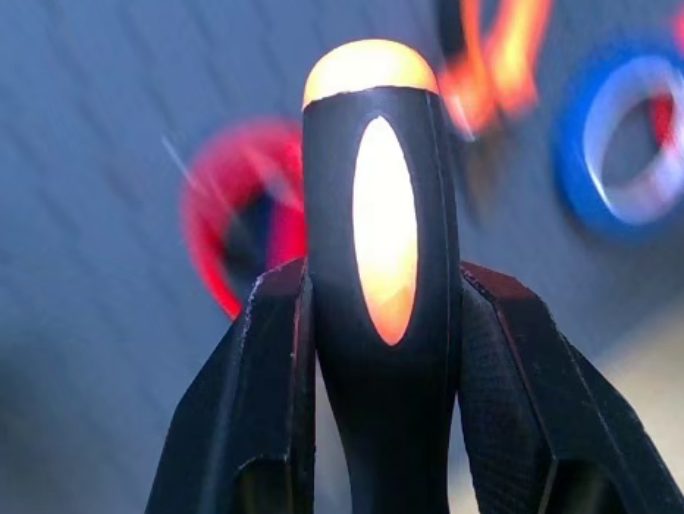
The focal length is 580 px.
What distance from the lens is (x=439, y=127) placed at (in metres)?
0.092

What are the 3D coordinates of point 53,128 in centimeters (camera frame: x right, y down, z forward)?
(-10.7, -4.8, 20.8)

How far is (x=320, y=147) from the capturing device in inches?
3.56

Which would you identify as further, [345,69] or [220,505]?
[345,69]

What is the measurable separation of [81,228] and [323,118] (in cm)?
16.7

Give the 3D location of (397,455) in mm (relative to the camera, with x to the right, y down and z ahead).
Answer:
(8, 31, 92)

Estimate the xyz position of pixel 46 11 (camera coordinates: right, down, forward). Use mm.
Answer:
(-104, -86, 194)

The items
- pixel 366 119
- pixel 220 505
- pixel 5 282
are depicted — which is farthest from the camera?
pixel 5 282

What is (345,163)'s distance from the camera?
88 mm

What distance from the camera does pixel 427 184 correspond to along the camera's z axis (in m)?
0.088

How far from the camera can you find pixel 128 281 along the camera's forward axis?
23.8 centimetres

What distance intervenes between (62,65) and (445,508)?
7.61 inches

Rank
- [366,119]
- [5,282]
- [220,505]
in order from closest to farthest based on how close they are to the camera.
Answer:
[220,505] → [366,119] → [5,282]

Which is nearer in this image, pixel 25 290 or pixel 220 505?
pixel 220 505

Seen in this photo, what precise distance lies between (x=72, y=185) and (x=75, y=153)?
0.013m

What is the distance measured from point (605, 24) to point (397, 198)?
12.12 inches

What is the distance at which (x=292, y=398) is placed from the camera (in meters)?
0.066

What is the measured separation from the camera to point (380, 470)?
3.66 inches

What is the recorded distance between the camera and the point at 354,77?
0.088 meters

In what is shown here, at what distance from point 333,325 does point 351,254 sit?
11 mm

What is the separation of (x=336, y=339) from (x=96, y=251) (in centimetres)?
17.1

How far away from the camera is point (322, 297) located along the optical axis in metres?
0.090

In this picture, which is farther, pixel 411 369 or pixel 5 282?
pixel 5 282
